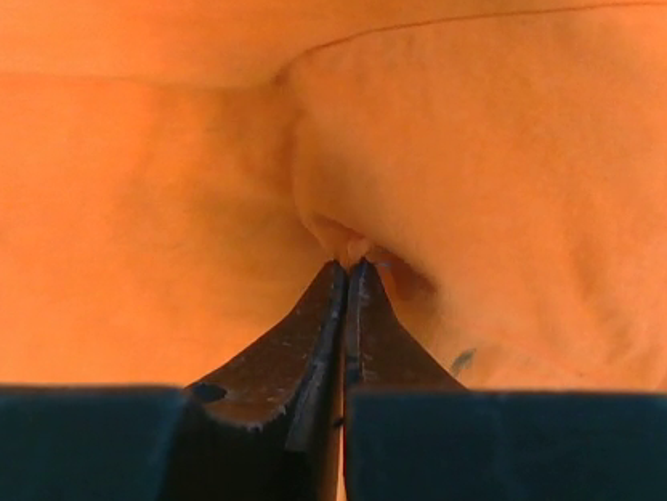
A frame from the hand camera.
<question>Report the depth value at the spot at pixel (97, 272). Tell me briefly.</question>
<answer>Depth: 6.0 inches.</answer>
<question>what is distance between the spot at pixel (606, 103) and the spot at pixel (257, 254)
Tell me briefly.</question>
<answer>Just about 3.9 inches.</answer>
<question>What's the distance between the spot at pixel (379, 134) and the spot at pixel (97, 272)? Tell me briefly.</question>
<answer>About 2.9 inches.</answer>
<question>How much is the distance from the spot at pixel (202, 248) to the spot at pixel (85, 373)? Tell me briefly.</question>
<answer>Around 1.8 inches, point to point.</answer>
